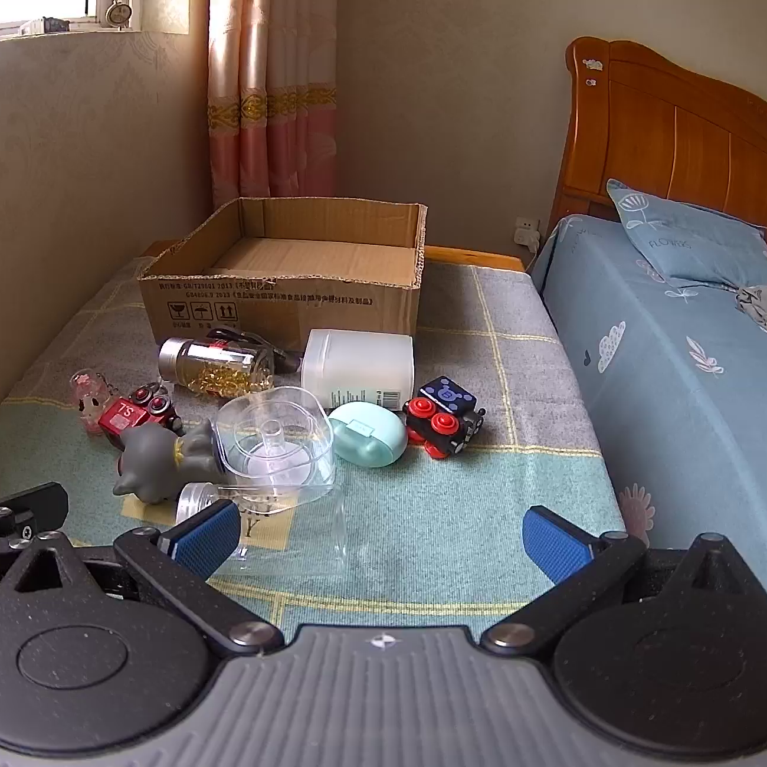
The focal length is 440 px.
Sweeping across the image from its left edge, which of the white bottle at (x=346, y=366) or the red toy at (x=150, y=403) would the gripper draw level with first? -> the red toy
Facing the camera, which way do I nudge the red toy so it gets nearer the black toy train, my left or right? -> left
